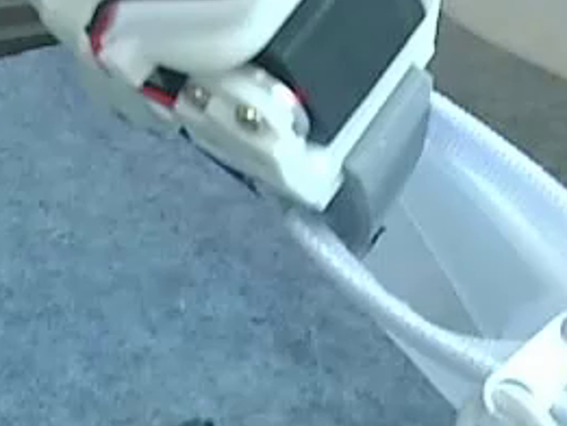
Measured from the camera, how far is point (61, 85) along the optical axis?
1.981ft

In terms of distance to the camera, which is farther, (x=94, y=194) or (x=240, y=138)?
(x=94, y=194)

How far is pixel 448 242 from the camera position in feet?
0.610

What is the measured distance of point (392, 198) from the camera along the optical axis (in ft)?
0.602

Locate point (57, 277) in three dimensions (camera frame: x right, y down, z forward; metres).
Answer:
(-0.102, 0.029, 0.440)

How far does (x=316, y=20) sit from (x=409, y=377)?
27.0 centimetres

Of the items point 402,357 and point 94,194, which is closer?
point 402,357

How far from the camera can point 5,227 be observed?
47.3cm

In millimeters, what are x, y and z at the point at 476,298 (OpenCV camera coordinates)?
(36, 16, 183)

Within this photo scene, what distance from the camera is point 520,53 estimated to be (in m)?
0.665

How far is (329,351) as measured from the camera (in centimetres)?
40.1

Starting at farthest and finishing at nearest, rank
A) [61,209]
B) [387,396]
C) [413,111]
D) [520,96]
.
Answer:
[520,96] > [61,209] > [387,396] > [413,111]

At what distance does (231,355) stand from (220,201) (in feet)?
0.388

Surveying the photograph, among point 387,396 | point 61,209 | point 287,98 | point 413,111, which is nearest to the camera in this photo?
point 287,98

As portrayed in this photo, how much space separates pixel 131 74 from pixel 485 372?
6.9 cm

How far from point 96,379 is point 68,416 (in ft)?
0.074

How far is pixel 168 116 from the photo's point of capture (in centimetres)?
15.7

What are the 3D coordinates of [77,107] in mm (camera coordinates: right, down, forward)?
(-121, -62, 581)

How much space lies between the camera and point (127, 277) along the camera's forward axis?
44.1 centimetres

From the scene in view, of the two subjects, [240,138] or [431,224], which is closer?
[240,138]

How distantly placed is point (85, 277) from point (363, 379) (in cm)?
13.8

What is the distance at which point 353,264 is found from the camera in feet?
0.576
